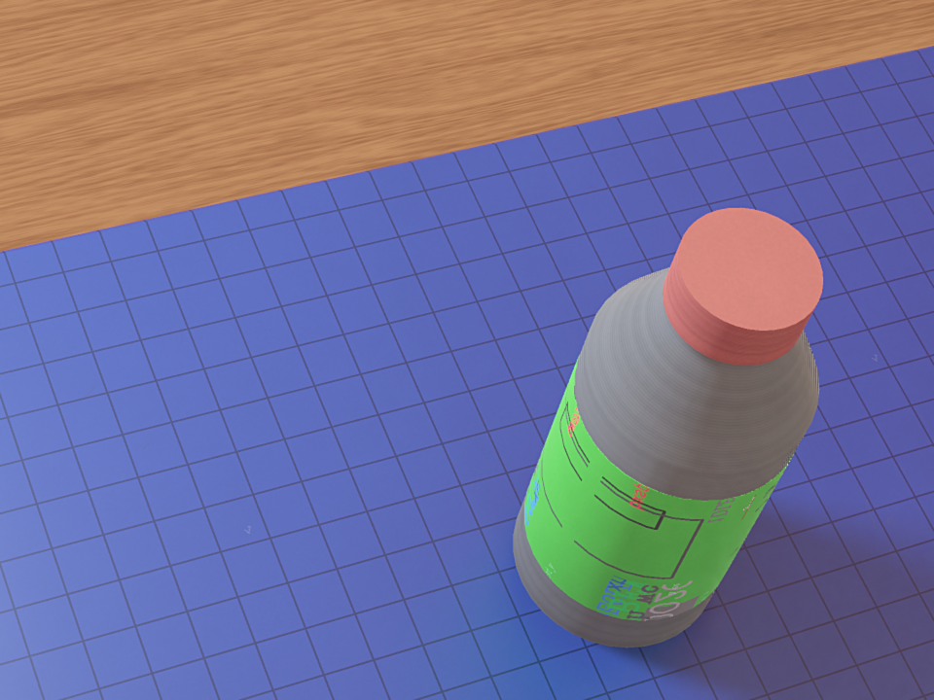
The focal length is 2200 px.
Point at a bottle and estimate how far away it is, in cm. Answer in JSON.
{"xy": [672, 433], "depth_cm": 45.5}
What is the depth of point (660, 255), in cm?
59.6
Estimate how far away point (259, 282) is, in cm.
56.9
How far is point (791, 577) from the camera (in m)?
0.548
